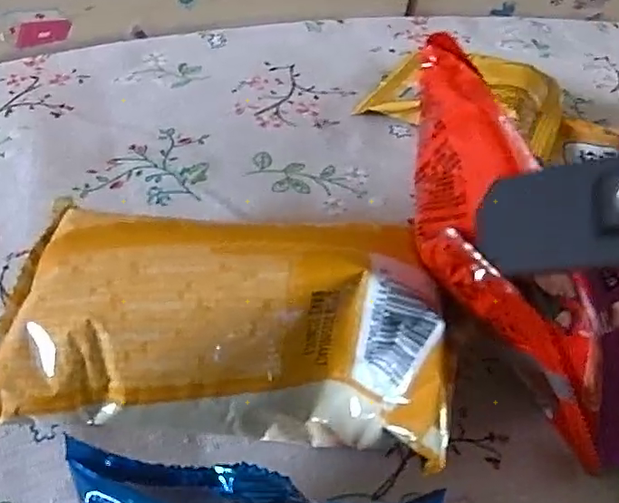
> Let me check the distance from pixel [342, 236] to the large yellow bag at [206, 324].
4.2 centimeters
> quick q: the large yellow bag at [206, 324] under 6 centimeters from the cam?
no
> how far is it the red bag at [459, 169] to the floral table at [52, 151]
15.9 centimeters
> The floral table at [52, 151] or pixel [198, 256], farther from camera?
the floral table at [52, 151]
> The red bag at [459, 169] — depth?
16.7 centimeters
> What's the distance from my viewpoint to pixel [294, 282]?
15.6 centimeters
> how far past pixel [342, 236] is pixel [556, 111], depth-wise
10.4 centimeters
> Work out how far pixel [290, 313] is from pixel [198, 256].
2.7 centimeters
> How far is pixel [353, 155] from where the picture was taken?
26.4 centimeters
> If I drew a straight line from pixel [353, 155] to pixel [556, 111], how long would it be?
9.2 centimeters
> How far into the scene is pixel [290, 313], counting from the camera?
15.3 centimeters
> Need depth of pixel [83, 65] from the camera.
29.3 centimeters
